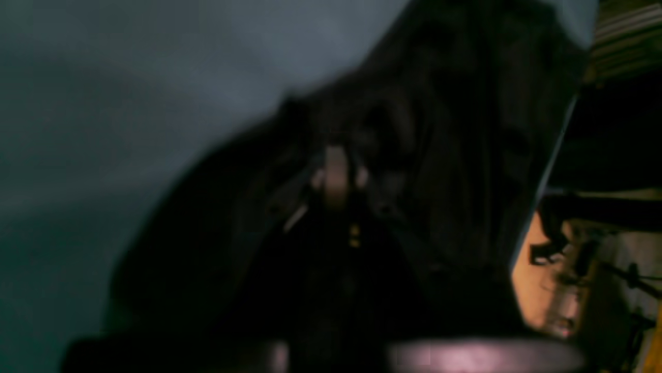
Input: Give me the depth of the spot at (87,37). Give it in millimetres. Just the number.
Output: 133
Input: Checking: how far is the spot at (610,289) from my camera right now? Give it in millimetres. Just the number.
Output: 1943
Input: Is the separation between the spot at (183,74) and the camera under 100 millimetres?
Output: no
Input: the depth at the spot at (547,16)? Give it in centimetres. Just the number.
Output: 30.1
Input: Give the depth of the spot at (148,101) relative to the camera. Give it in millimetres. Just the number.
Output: 143
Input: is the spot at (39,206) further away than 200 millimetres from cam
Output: no
